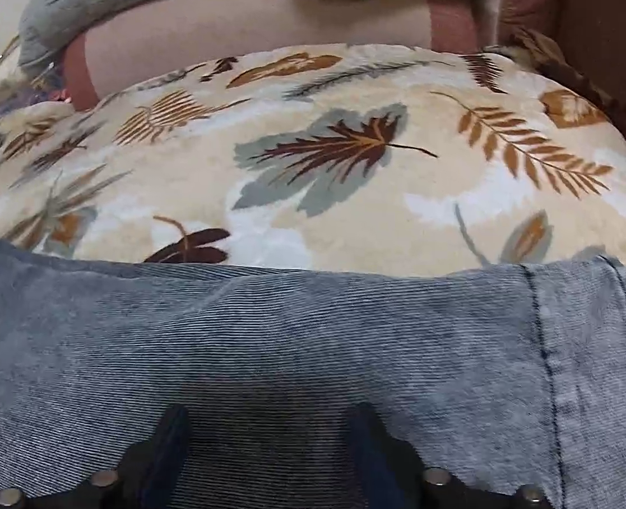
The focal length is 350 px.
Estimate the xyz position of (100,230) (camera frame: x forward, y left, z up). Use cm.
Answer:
(22.0, 15.4, 2.4)

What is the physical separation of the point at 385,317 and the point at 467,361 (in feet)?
0.117

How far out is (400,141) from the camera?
9.85 inches

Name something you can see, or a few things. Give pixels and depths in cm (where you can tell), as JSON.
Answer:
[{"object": "leaf-patterned blanket", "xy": [316, 160], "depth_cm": 24.0}, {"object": "pink sheet", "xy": [260, 18]}]

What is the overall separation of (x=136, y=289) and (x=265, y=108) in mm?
232

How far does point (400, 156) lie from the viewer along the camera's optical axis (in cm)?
23.6

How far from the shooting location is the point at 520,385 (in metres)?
0.103

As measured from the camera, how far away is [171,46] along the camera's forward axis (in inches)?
19.88

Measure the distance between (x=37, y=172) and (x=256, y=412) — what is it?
44.2 centimetres

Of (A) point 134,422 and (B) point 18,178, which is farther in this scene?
(B) point 18,178

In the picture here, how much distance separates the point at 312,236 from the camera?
18.7 cm

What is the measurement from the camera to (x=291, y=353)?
4.91 inches

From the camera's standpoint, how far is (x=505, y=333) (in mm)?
117

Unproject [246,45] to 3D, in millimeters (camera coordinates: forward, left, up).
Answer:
(511, 97, 368)

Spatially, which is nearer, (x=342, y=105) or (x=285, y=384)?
(x=285, y=384)

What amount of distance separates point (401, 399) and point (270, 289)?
70mm

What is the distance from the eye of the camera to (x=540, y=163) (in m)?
0.231

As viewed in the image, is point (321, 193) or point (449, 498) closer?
point (449, 498)
